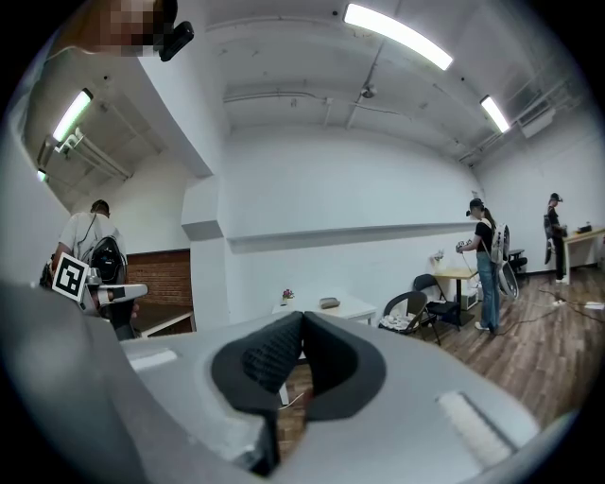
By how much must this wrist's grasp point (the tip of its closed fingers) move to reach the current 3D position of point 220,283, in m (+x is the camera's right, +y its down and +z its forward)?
(-0.804, 0.360, 1.145)

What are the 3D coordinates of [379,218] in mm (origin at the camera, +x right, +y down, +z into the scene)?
(897, -262, 1564)

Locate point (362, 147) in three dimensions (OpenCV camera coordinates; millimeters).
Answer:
(851, -1349, 1769)

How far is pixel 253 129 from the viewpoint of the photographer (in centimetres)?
166.5

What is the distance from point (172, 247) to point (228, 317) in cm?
103.5

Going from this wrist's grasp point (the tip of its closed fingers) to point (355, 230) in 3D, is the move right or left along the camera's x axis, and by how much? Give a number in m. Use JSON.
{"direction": "right", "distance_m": 0.646}

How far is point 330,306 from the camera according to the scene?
1.131 m

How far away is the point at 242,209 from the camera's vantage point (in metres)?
1.433

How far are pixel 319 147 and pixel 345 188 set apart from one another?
0.676 meters

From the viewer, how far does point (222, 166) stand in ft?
4.870

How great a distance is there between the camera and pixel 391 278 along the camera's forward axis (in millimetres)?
1621

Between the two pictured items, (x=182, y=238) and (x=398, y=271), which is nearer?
(x=182, y=238)

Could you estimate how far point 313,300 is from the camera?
4.825 ft

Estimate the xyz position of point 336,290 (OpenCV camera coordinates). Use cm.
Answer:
(36.3, 55.9, 153.3)

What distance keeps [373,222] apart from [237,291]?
5.627ft

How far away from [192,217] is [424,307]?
94.87 inches

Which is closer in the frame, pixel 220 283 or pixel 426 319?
pixel 220 283

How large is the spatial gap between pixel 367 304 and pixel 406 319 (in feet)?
2.467

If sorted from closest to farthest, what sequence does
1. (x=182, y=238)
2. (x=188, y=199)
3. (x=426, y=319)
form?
(x=188, y=199)
(x=182, y=238)
(x=426, y=319)

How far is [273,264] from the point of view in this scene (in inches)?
59.83

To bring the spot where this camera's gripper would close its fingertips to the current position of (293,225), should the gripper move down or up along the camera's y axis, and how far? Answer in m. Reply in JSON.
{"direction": "up", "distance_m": 0.212}

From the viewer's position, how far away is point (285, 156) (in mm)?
1607

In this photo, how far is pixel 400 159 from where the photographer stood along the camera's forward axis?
1.821 m

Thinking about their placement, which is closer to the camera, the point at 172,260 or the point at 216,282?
the point at 216,282

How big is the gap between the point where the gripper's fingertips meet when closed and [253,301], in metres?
1.546

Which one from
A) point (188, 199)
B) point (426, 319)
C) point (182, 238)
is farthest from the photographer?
point (426, 319)

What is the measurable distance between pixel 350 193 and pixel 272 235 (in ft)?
3.336
